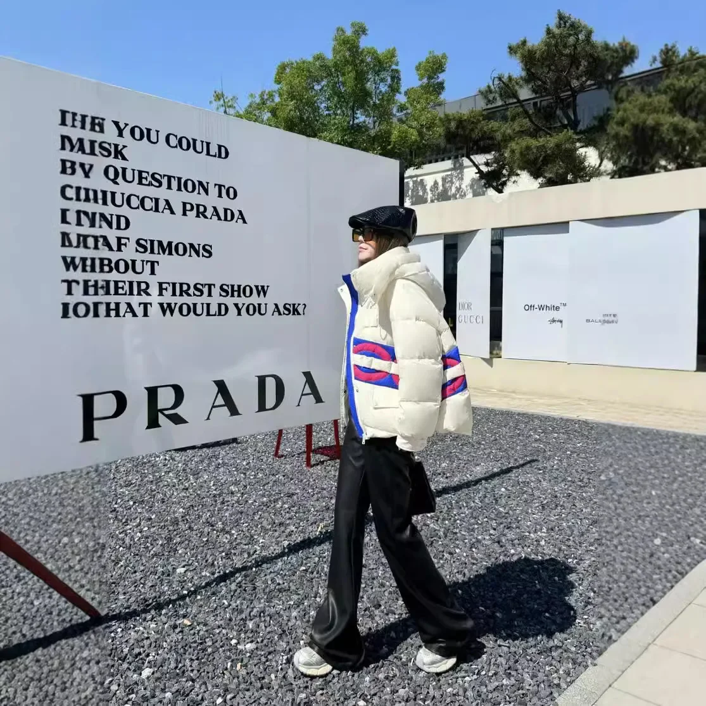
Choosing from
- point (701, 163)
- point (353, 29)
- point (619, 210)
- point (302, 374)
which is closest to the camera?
point (302, 374)

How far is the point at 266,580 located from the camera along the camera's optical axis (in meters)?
3.47

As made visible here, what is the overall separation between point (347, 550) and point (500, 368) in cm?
846

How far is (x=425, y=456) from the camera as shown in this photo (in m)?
6.18

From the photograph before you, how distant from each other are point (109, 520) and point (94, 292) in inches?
84.3

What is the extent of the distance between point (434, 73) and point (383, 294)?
1114 inches

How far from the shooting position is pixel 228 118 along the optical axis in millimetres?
3338

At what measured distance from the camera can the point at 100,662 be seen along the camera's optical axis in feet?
8.90

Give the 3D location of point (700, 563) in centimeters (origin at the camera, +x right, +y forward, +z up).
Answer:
(203, 379, -123)

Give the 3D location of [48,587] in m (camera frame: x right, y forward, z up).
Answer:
(-1.63, 3.47, -1.26)

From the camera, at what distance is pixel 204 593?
10.9 ft

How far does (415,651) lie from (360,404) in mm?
1144

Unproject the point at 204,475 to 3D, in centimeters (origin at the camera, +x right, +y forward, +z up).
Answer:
(-126, 546, -103)

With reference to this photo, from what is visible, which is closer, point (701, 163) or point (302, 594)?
point (302, 594)

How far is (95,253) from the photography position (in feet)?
9.40

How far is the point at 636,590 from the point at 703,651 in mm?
649

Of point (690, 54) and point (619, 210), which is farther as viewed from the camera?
point (690, 54)

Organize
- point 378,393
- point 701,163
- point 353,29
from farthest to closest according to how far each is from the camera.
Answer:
point 353,29
point 701,163
point 378,393

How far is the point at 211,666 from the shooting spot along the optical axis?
2.69 meters

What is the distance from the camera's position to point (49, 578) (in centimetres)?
285

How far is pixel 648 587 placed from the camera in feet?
11.4

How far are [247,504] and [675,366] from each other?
22.0 ft

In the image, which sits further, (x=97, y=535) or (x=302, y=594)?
(x=97, y=535)
